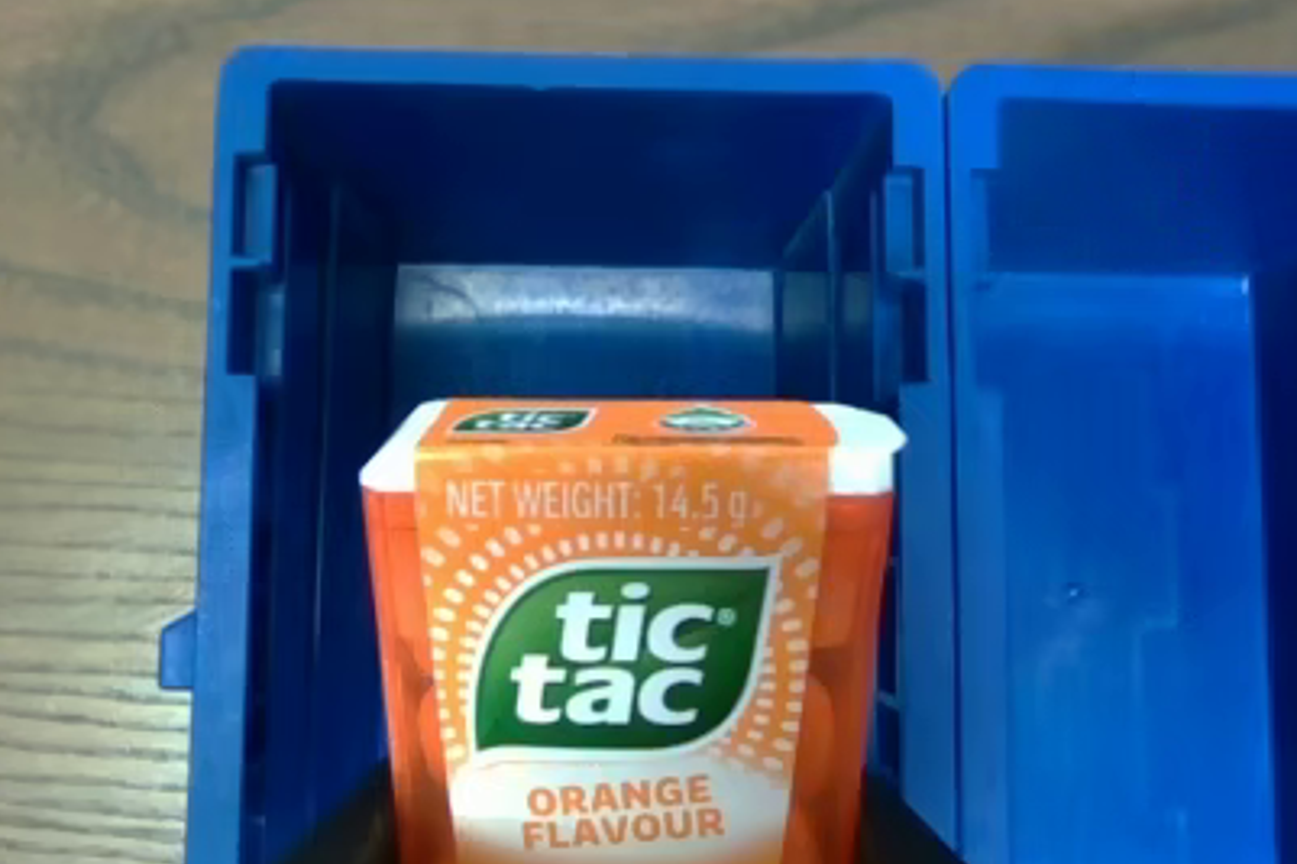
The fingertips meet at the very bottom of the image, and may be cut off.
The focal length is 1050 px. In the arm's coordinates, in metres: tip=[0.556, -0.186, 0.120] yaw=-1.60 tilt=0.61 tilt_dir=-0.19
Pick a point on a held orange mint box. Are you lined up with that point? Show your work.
Held orange mint box: pixel (635, 681)
Spot straight below the gripper: (607, 830)
Gap right in the picture: about 0.001 m
Gap up in the picture: about 0.016 m
Picture right, in the arm's axes = (cos(yaw), sin(yaw)) = (cos(-1.60), sin(-1.60)) = (-0.029, -1.000)
Picture up, in the arm's axes = (-sin(yaw), cos(yaw)) = (1.000, -0.029)
Move = gap right * picture right + gap up * picture up = 0.001 * (-0.029, -1.000) + 0.016 * (1.000, -0.029) = (0.016, -0.001) m
Goal = tip + move = (0.556, -0.186) + (0.016, -0.001) = (0.572, -0.187) m
Length of the move = sqrt(0.016^2 + (-0.001)^2) = 0.016 m
Lined up (within 0.02 m)? 0.016 < 0.02, so yes
